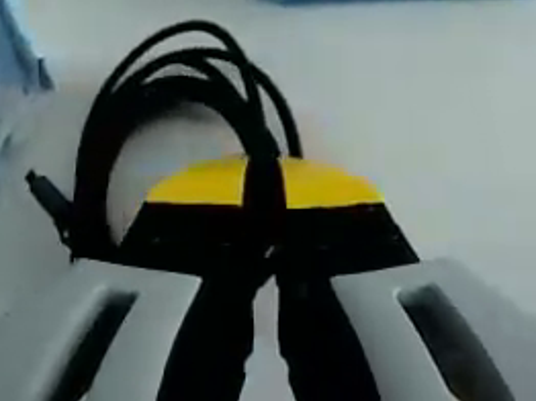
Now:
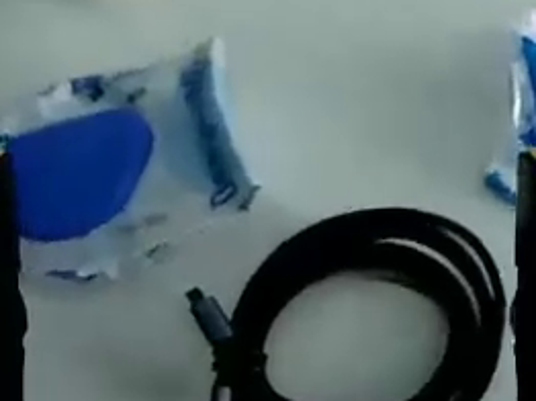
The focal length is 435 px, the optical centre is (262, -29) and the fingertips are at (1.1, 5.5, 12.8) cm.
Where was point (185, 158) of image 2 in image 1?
[6, 64]
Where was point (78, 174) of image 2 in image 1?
out of view
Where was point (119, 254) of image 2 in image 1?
out of view
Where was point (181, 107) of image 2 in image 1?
out of view
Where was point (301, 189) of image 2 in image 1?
[96, 46]
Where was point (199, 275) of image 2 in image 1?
[39, 158]
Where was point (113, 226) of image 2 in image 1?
out of view
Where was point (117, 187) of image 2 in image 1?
out of view
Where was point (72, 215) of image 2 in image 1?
out of view
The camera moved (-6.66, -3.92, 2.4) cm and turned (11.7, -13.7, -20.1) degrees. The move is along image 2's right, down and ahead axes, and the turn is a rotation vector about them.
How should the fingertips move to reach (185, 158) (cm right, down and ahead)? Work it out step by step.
Same point in image 1: (6, 64)
Lens distortion: too large to triangulate
Depth ≈ 19.3 cm
Right of the camera ≈ -3.7 cm
Down from the camera ≈ 9.0 cm
From the fingertips = (right, down, depth) - fingertips = (-3.7, 9.0, 19.3) - (1.1, 5.5, 12.8) = (-4.8, 3.5, 6.5) cm
Between the fingers? no
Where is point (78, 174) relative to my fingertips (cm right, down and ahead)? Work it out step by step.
Same point in image 1: out of view, so can't triangulate
Depth ≈ 19.2 cm
Right of the camera ≈ -9.5 cm
Down from the camera ≈ 10.5 cm
From the fingertips = (right, down, depth) - fingertips = (-9.5, 10.5, 19.2) - (1.1, 5.5, 12.8) = (-10.6, 5.0, 6.4) cm
Between the fingers? no
